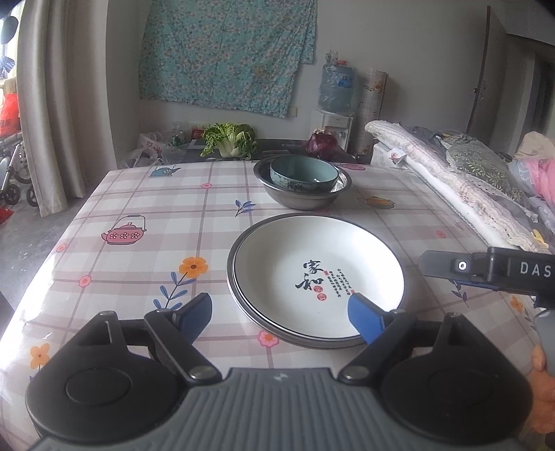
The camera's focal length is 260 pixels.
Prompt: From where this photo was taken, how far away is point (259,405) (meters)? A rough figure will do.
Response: Around 0.05 meters

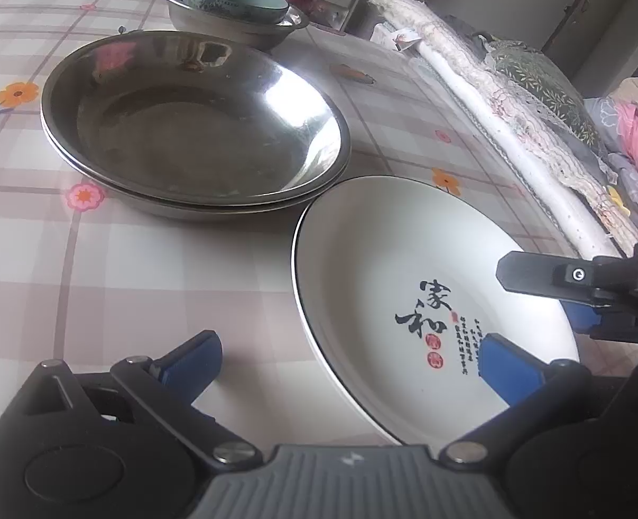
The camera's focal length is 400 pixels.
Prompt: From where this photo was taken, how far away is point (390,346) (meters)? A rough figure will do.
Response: Around 0.18 meters

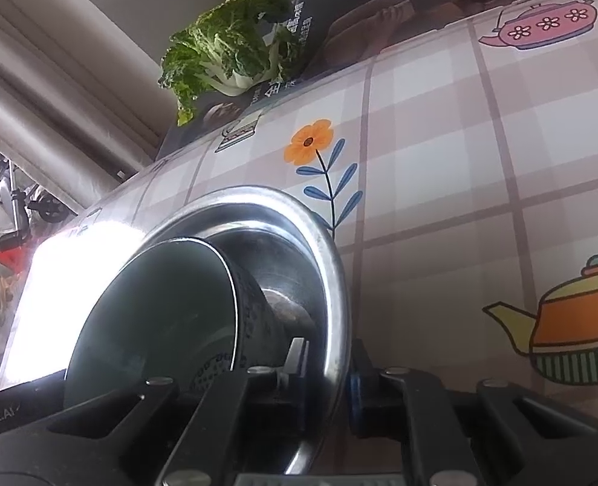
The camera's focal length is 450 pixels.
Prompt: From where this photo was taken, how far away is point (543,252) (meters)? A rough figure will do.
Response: Around 0.15 meters

